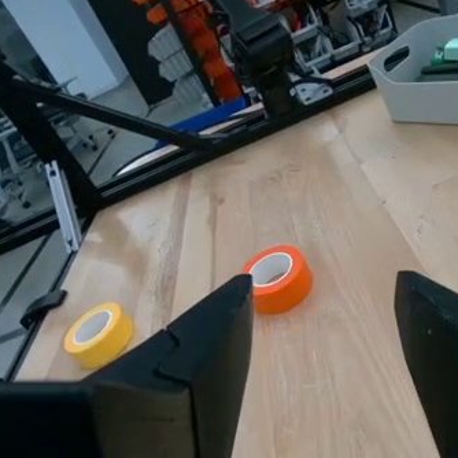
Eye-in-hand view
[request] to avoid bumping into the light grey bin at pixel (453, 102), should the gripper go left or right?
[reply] Left
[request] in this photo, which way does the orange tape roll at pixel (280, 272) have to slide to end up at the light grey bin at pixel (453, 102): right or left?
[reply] Right
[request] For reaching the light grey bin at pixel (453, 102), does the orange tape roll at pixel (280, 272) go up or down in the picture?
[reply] Up
